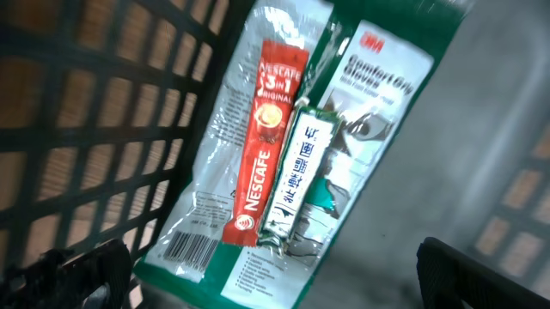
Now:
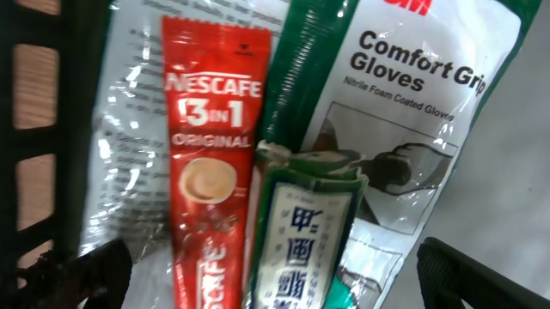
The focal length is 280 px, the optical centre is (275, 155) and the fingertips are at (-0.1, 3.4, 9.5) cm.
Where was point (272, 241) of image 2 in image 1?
[295, 140]
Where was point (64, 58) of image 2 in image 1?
[214, 52]
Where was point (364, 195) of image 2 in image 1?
[343, 134]
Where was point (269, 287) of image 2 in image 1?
[290, 164]
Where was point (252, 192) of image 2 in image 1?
[288, 123]
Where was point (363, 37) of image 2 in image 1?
[351, 57]
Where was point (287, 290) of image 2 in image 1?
[298, 168]
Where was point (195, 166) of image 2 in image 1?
[264, 106]
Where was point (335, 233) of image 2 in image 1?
[324, 143]
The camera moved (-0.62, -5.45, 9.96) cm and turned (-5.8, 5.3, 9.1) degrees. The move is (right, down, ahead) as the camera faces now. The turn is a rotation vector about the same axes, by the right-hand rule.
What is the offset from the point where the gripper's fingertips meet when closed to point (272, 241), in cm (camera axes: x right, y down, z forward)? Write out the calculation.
In image 1: (295, 140)
Lens distortion: small
Without the rotation = (295, 140) rotated by (5.8, -5.3, -9.1) degrees = (264, 111)
Disparity in y = 111 - 241 = -130 px
Pixels from centre = 111 - 155 = -44 px
Depth = (focal length * move down - pixels from centre * move ahead) / disparity = (280 * (-5.45) - (-44) * 9.96) / (-130) = (-1526 - (-438.24)) / (-130) = -1087.76 / (-130) = 8.4 cm
Right of the camera = (x - centre x) * depth / focal length = (272 - 275) * 8.4 / 280 = -0.1 cm
Down from the camera = (y - centre y) * depth / focal length = (241 - 155) * 8.4 / 280 = 2.6 cm
Offset = (right, down, depth) - fingertips = (-0.1, 2.6, 8.4) - (-0.1, 3.4, 9.5) = (0.0, -0.8, -1.1) cm
If I closed now, would that point be between the fingertips? maybe
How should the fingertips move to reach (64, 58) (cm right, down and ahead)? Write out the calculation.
In image 1: (214, 52)
Lens distortion: small
Without the rotation = (214, 52) rotated by (5.8, -5.3, -9.1) degrees = (164, 29)
Disparity in x = 164 - 64 = 100 px
Pixels from centre = 164 - 275 = -111 px
Depth = (focal length * move right - pixels from centre * move ahead) / disparity = (280 * (-0.62) - (-111) * 9.96) / 100 = (-173.6 - (-1105.56)) / 100 = 931.96 / 100 = 9.3 cm
Right of the camera ≈ -7.2 cm
Down from the camera ≈ -3.3 cm
Offset = (right, down, depth) - fingertips = (-7.2, -3.3, 9.3) - (-0.1, 3.4, 9.5) = (-7.1, -6.7, -0.2) cm
If I closed now, would that point be between the fingertips? no
